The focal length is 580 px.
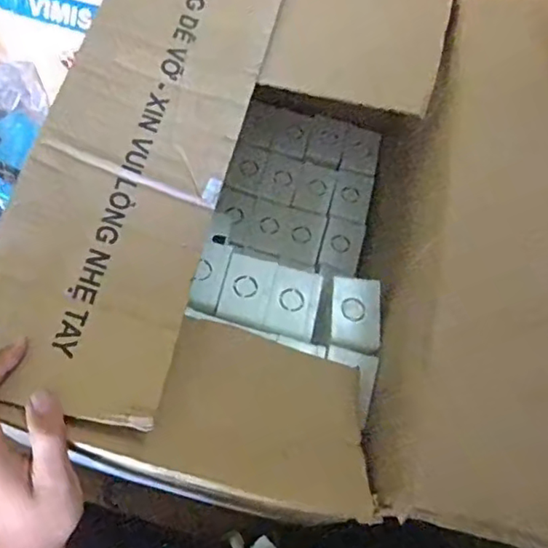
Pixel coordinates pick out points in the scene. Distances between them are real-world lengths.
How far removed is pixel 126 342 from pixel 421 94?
0.314 metres

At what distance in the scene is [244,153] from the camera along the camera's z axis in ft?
2.223

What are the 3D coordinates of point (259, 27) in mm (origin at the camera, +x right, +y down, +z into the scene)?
(-19, -209, 509)

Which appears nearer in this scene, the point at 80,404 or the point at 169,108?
the point at 80,404

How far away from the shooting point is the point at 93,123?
1.462 ft

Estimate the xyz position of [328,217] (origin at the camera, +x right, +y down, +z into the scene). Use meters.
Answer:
(0.051, -0.060, 0.663)

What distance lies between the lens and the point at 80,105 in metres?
0.446

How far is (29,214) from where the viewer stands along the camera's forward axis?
1.298 feet

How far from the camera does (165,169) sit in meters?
0.452

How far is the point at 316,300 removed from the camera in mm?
495

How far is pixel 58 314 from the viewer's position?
0.372 meters

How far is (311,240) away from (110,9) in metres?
0.303

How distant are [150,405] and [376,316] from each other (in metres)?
0.225

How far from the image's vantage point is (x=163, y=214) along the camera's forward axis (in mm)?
438

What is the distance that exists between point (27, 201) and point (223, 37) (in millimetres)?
224

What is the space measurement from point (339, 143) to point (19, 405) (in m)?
0.492

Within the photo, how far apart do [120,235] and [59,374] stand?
4.65 inches

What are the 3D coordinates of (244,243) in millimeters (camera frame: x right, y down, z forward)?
(-39, -31, 628)

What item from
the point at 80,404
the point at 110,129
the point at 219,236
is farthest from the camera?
the point at 219,236

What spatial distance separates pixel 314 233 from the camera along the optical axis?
651mm

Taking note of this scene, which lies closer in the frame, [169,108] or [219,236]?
[169,108]

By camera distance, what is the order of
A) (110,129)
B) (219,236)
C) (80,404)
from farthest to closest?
(219,236), (110,129), (80,404)
